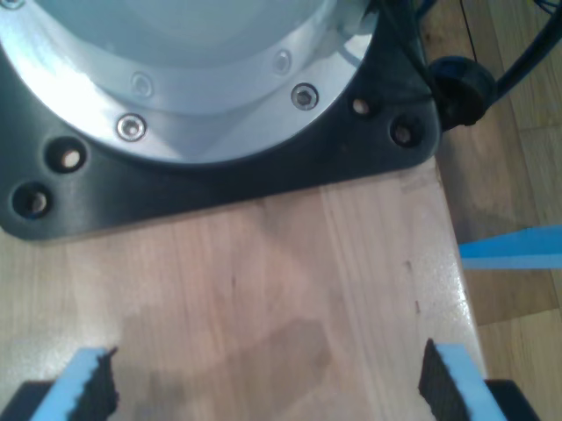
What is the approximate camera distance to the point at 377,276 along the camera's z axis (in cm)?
18.7

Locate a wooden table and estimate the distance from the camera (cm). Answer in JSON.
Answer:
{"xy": [290, 289], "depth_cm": 18.3}

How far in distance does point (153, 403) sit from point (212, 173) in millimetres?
78

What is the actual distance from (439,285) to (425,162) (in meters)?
0.044

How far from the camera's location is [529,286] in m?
1.008

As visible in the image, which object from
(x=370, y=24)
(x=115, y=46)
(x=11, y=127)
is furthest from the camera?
(x=11, y=127)

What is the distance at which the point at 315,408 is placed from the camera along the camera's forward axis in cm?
18.1

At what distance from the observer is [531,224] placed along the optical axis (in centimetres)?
106.0

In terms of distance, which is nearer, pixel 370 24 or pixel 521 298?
pixel 370 24

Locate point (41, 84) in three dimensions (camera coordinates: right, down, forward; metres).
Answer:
(-0.071, -0.038, 0.159)

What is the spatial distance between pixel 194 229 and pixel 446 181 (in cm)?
93.8

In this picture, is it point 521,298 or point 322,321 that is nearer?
point 322,321

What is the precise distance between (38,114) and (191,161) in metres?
0.050

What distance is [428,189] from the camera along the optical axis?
0.629 ft

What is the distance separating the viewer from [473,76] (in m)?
0.188

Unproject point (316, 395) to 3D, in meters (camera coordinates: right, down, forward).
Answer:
(0.012, 0.061, 0.182)

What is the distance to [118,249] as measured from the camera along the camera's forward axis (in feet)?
0.581

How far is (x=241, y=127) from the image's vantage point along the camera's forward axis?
0.147 metres
